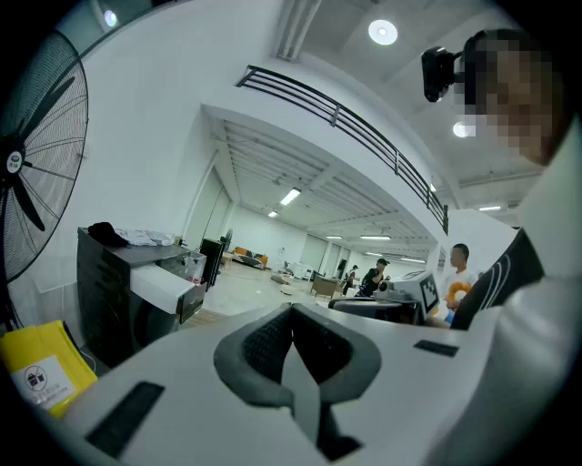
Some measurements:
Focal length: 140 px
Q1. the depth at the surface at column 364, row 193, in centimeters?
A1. About 248.9 cm

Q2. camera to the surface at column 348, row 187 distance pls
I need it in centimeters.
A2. About 251.1 cm

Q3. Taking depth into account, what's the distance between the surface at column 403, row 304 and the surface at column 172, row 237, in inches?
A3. About 48.6 in

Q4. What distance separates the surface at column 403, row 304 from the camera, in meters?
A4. About 0.153 m

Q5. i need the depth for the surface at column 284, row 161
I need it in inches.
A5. About 95.0 in

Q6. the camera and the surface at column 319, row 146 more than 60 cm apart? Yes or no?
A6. Yes

